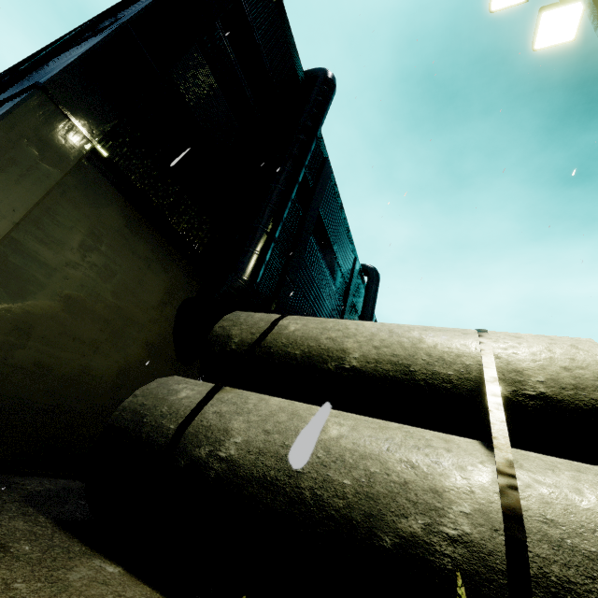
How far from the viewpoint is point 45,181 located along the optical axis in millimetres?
4672

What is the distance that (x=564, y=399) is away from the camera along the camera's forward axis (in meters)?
3.16

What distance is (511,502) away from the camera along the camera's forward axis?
7.24 ft

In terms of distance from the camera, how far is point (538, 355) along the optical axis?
11.5 feet

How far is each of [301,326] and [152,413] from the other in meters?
2.44

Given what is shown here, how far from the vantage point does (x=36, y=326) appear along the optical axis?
4.83 meters

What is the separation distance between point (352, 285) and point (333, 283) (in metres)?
3.54

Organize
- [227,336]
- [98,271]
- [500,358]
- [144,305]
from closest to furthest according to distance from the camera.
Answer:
[500,358] < [227,336] < [98,271] < [144,305]

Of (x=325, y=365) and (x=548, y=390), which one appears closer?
(x=548, y=390)

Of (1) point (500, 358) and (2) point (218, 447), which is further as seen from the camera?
(1) point (500, 358)

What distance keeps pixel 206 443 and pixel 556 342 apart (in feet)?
14.1

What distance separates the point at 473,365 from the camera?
3639mm

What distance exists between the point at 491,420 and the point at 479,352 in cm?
111

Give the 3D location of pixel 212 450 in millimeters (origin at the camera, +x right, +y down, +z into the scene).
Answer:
(-902, 1585, 3121)

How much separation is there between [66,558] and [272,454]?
6.54ft

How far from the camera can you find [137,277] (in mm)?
6387

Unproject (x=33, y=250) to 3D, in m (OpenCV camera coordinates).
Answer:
(-4.22, -0.76, 4.74)

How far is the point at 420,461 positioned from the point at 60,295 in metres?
5.89

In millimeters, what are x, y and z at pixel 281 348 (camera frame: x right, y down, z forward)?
(-271, 785, 4695)

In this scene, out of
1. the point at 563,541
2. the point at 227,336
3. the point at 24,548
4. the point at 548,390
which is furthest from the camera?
the point at 227,336

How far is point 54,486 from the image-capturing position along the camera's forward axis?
4531 millimetres

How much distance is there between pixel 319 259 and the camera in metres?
15.6

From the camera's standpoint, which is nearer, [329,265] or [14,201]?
[14,201]
